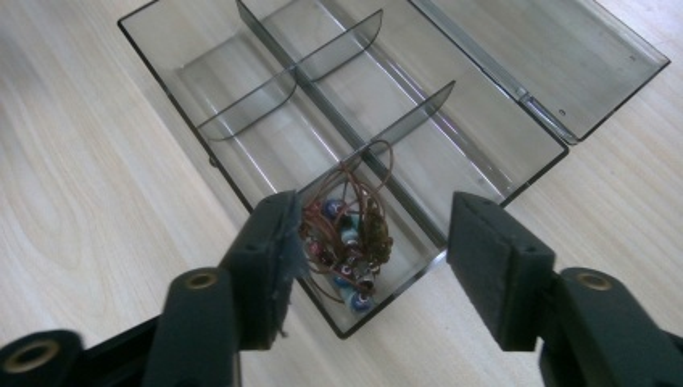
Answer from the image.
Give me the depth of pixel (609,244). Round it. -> 0.18 metres.
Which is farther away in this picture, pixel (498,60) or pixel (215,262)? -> Pixel (498,60).
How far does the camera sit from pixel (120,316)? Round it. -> 0.17 metres.
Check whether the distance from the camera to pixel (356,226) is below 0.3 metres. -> Yes.
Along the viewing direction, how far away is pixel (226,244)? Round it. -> 0.18 metres.
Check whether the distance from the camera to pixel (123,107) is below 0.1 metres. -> No.
